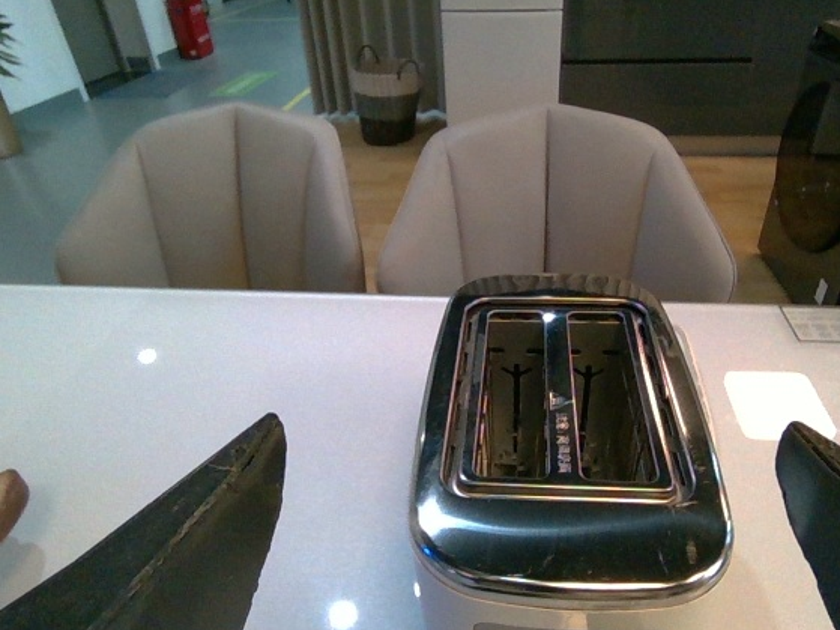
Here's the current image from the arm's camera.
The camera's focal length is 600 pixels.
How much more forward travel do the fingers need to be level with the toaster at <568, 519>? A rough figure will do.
11 centimetres
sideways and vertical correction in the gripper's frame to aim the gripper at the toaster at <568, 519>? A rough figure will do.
right: 3 centimetres, down: 15 centimetres
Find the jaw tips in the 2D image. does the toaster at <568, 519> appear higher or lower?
lower
